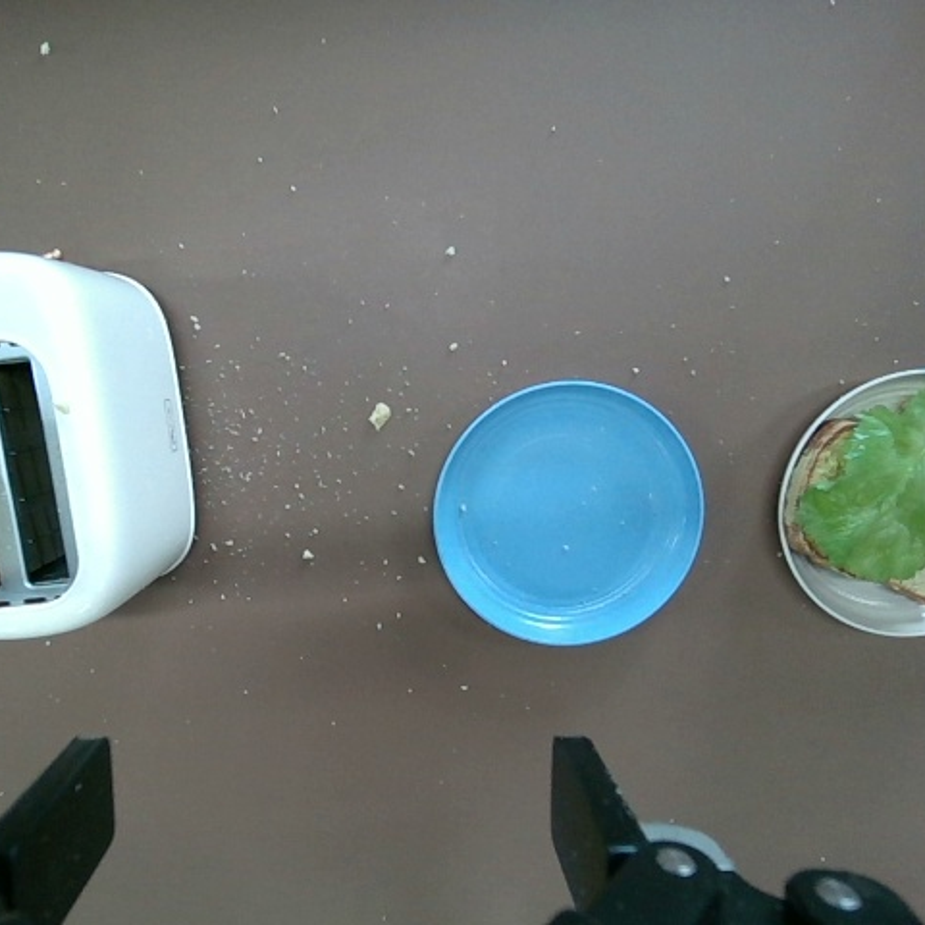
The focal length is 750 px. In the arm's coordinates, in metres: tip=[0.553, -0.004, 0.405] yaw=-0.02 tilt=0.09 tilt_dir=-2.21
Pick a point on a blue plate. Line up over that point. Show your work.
Blue plate: at (571, 505)
Going straight down, the gripper lands at: (397, 465)
Offset right in the picture ≈ 0.131 m
Offset up in the picture ≈ -0.031 m
Picture right, in the arm's axes = (cos(yaw), sin(yaw)) = (cos(-0.02), sin(-0.02)) = (1.000, -0.020)
Picture up, in the arm's axes = (-sin(yaw), cos(yaw)) = (0.020, 1.000)
Move = offset right × picture right + offset up × picture up = 0.131 × (1.000, -0.020) + (-0.031) × (0.020, 1.000) = (0.130, -0.034) m
Goal = tip + move = (0.553, -0.004) + (0.130, -0.034) = (0.683, -0.038) m
Distance to move = √(0.130² + (-0.034)²) = 0.134 m
Lined up before moving (within 0.02 m)? 0.134 ≥ 0.02, so no
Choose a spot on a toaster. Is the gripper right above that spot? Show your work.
Toaster: at (56, 347)
Going straight down, the gripper lands at: (397, 465)
Offset right in the picture ≈ -0.180 m
Offset up in the picture ≈ 0.091 m
Picture right, in the arm's axes = (cos(yaw), sin(yaw)) = (cos(-0.02), sin(-0.02)) = (1.000, -0.020)
Picture up, in the arm's axes = (-sin(yaw), cos(yaw)) = (0.020, 1.000)
Move = offset right × picture right + offset up × picture up = -0.180 × (1.000, -0.020) + 0.091 × (0.020, 1.000) = (-0.178, 0.095) m
Goal = tip + move = (0.553, -0.004) + (-0.178, 0.095) = (0.375, 0.091) m
Distance to move = √((-0.178)² + 0.095²) = 0.202 m
Lined up (within 0.02 m)? 0.202 ≥ 0.02, so no
